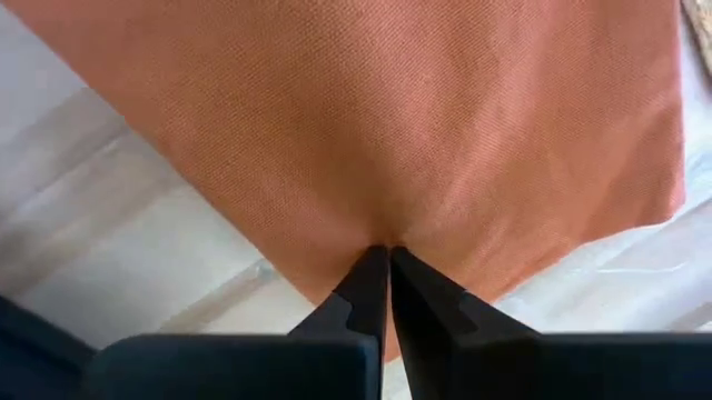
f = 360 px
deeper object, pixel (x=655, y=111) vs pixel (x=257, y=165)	Pixel (x=655, y=111).
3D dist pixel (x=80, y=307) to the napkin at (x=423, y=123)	10.6 cm.
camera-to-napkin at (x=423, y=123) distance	9.6 cm.
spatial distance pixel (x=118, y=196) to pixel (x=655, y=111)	15.6 cm.
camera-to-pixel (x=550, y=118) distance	10.7 cm.
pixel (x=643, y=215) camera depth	12.9 cm.
